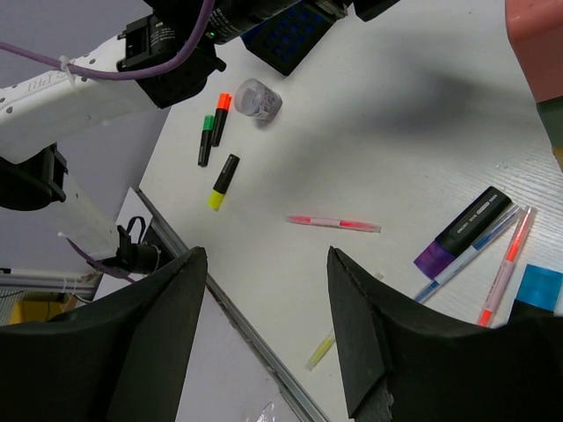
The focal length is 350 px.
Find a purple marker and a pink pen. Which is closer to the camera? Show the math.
Purple marker: pixel (458, 236), depth ≈ 32.9 cm
Pink pen: pixel (358, 226), depth ≈ 42.1 cm
Compare the depths: 32.9 < 42.1
Closer: purple marker
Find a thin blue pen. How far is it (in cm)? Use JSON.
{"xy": [508, 219], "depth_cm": 31.2}
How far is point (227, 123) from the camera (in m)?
0.680
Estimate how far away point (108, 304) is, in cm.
8.4
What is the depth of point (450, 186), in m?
0.359
